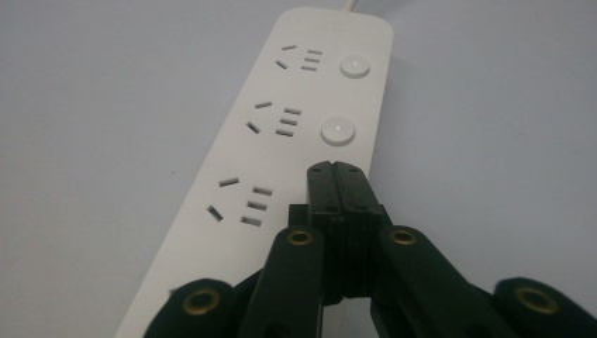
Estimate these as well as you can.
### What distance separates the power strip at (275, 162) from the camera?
5.0 in

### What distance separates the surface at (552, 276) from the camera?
5.2 in

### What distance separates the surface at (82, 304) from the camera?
5.1 in

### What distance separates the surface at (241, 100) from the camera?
5.7 in

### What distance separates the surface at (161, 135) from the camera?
6.9 in

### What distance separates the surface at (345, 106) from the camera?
5.6 in

